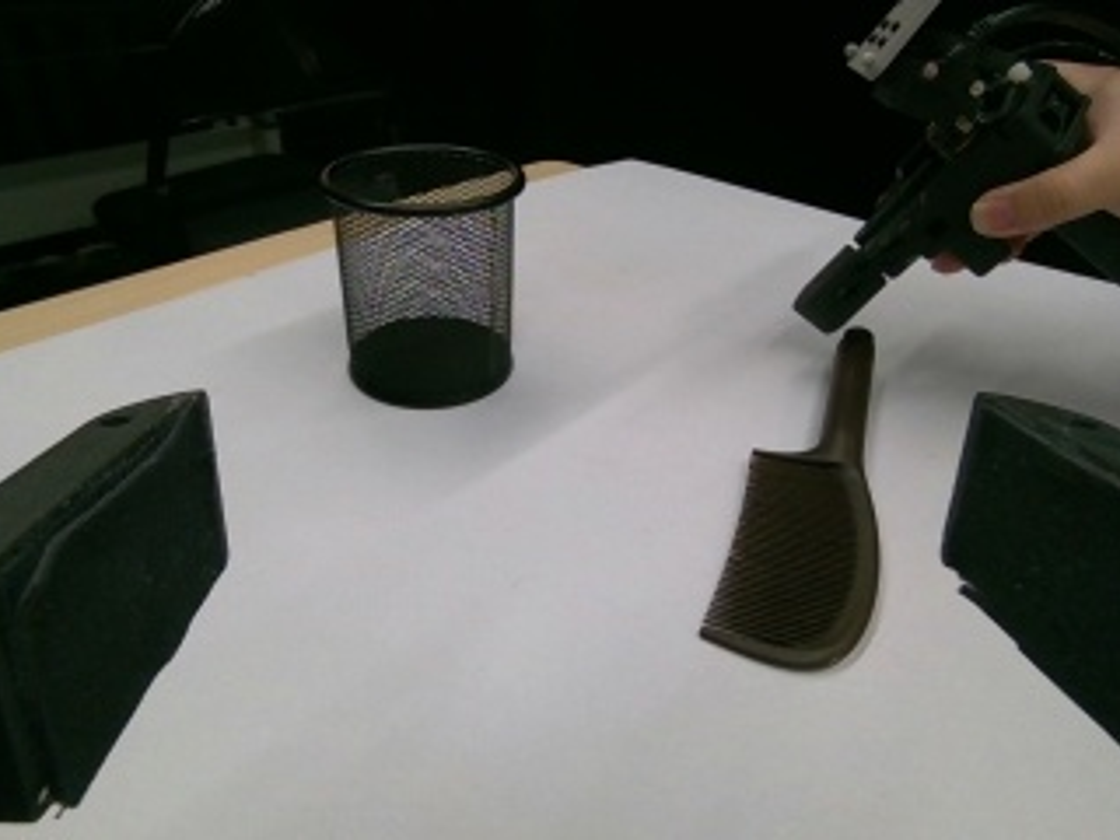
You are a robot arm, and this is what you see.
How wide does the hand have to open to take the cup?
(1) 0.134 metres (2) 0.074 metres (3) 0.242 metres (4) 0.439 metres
2
